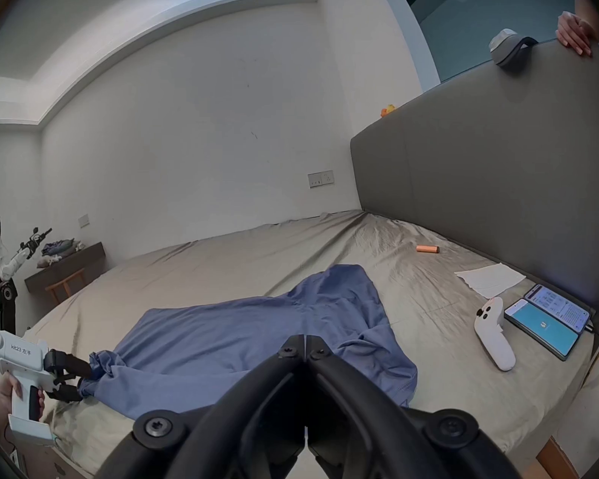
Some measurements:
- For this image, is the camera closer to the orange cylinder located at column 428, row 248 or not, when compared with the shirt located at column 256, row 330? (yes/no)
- no
